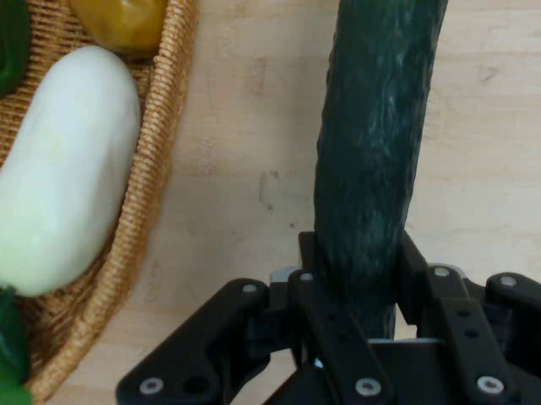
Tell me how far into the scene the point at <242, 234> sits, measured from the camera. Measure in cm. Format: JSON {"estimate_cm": 28.5}
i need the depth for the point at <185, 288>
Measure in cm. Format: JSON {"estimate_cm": 28.5}
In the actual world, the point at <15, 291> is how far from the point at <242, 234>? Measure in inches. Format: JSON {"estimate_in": 4.5}
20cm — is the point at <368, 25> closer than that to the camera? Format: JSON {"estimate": true}
